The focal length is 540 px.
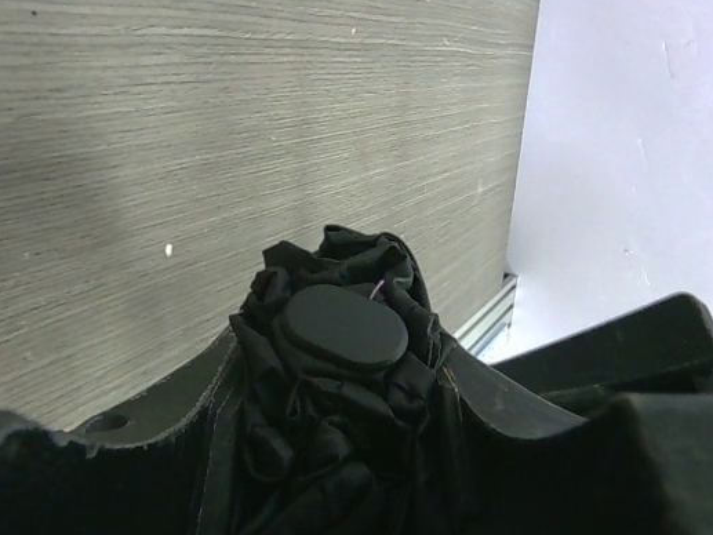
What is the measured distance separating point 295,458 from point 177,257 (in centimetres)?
17.4

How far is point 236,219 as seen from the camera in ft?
0.885

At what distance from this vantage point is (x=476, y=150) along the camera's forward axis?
0.529 meters

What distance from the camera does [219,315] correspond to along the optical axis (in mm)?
276

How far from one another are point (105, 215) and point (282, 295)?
13.7 cm

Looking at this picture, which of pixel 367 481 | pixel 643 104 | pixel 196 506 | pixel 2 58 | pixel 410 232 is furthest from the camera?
pixel 643 104

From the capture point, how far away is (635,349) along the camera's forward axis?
0.167 meters

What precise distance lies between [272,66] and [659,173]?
20.36 inches

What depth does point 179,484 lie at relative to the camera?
0.060 m

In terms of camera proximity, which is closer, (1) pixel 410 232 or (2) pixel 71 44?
(2) pixel 71 44

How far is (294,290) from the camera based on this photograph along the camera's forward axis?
105mm

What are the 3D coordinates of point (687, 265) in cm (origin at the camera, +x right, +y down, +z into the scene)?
(38.4, -0.2, 62.6)

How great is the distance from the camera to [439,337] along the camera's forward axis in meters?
0.118

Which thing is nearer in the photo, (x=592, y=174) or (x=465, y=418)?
(x=465, y=418)

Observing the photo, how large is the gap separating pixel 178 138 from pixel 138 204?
0.034 metres

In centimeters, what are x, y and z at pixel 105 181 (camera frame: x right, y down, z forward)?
(-9.7, -3.3, 20.5)

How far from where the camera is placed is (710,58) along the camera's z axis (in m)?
0.553

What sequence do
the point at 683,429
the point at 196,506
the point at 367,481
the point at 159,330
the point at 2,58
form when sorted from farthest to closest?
the point at 159,330, the point at 2,58, the point at 367,481, the point at 196,506, the point at 683,429

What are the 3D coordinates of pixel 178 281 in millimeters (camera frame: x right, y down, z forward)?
(-82, 7, 248)

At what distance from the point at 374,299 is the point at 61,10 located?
0.158 metres

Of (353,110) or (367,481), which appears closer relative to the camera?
(367,481)

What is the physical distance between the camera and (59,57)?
0.590ft

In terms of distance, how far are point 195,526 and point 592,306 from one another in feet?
2.345
